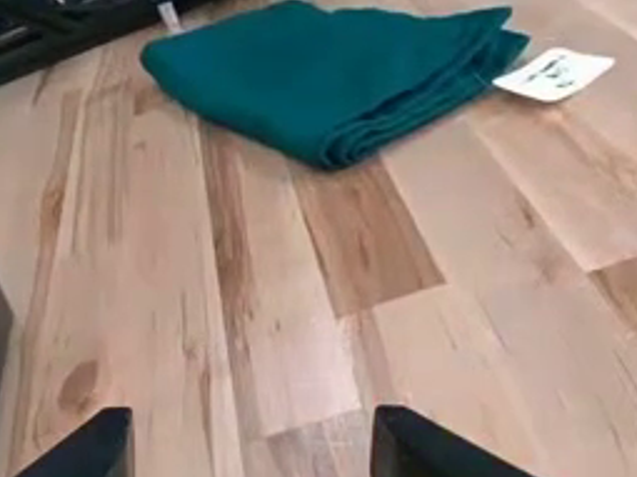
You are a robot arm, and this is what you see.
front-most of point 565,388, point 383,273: point 565,388
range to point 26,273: 41.6 centimetres
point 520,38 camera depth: 43.3 centimetres
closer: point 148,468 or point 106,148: point 148,468
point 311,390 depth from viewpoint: 29.1 centimetres
